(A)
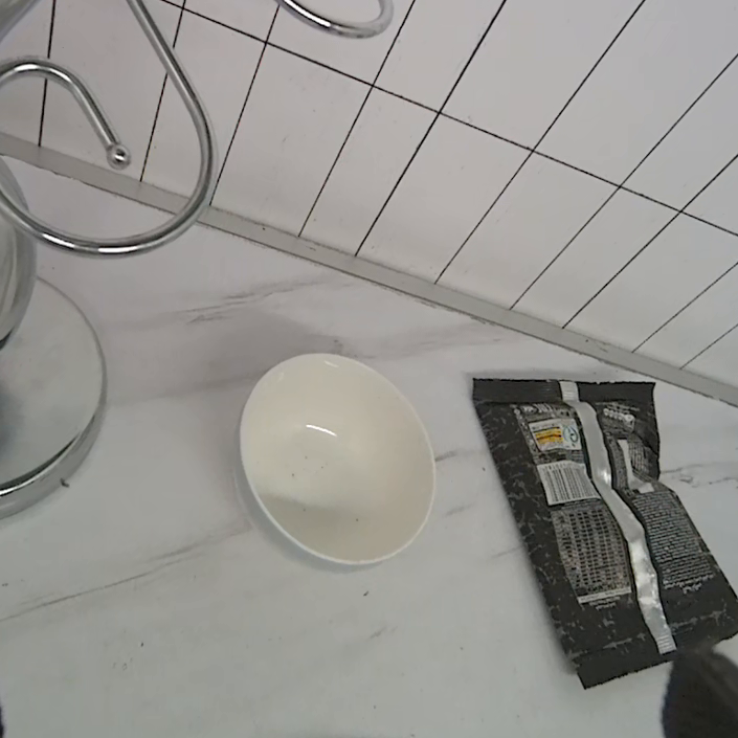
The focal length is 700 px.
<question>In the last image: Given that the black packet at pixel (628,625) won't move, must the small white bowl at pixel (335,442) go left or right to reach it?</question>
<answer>Right.</answer>
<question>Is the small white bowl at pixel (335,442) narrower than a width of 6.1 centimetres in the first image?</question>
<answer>No.</answer>
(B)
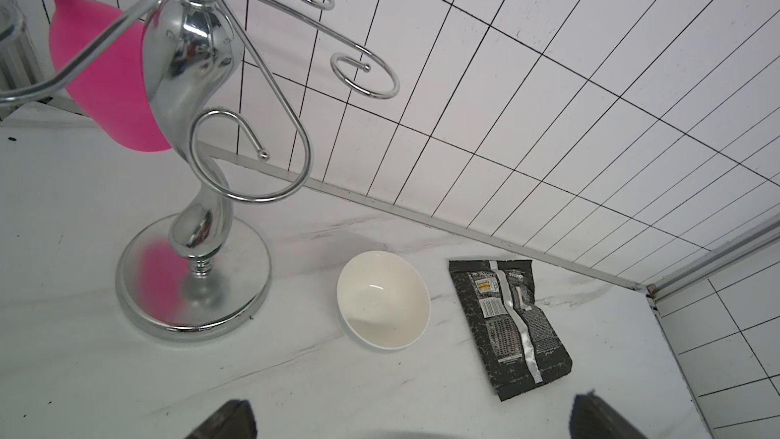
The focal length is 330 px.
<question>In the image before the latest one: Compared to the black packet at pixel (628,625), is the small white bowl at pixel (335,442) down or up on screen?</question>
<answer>Up.</answer>
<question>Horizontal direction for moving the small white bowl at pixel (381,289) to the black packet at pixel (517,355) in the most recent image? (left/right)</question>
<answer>Right.</answer>
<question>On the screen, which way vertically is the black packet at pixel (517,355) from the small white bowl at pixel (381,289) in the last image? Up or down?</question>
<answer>Down.</answer>
